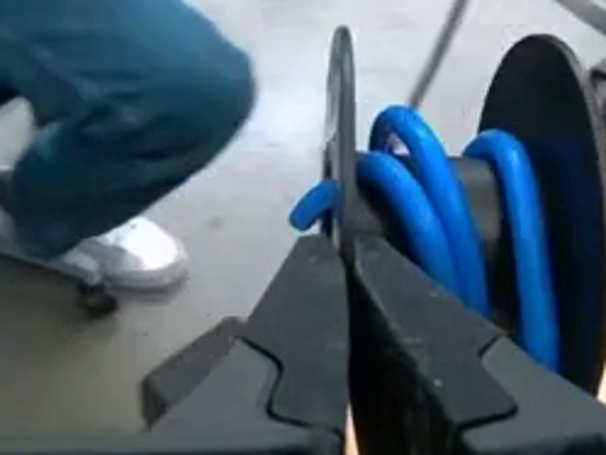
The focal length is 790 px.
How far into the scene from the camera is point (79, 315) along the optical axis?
1.17 meters

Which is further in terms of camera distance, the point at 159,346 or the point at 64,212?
the point at 159,346

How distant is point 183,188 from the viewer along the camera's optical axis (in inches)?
52.71

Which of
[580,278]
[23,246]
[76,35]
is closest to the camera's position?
[580,278]

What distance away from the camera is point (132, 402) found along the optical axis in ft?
3.65

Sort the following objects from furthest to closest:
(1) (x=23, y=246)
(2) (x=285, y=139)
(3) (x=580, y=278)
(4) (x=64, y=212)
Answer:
(2) (x=285, y=139) → (1) (x=23, y=246) → (4) (x=64, y=212) → (3) (x=580, y=278)

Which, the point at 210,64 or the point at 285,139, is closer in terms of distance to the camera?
the point at 210,64

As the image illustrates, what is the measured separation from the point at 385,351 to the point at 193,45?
0.65 meters

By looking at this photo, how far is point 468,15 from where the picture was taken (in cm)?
165.8

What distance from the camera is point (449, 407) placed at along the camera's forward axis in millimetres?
65

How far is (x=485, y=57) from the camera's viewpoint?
1.59 metres

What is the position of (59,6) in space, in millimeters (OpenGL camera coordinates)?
(-216, 197, -673)

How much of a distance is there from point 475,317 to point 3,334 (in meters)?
1.16

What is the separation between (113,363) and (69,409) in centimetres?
8.7

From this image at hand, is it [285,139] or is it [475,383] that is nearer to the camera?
[475,383]

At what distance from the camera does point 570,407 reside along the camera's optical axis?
0.215ft

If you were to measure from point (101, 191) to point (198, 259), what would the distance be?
0.41 m

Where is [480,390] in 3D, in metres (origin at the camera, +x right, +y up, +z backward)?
(0.015, -0.013, -0.068)

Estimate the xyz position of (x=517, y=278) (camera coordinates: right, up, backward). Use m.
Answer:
(0.031, -0.007, -0.119)

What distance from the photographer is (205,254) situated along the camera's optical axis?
1271 millimetres

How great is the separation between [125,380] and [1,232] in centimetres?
27.2

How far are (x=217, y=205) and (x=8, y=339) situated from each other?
1.291 ft

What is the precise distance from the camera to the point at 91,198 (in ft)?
2.96
